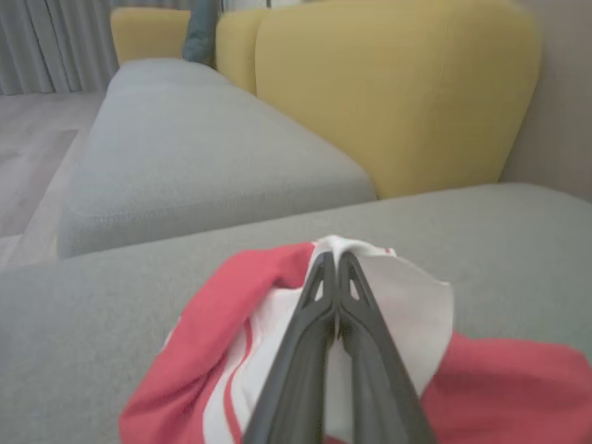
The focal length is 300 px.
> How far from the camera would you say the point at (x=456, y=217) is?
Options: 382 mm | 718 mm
382 mm
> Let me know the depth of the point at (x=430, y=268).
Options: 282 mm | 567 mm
282 mm
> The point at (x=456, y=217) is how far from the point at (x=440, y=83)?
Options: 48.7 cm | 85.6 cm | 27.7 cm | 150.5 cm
27.7 cm
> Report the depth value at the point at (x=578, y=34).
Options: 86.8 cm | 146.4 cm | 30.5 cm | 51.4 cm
51.4 cm
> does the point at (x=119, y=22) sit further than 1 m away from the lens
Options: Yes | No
Yes
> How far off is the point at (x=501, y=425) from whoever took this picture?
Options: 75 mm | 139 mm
139 mm
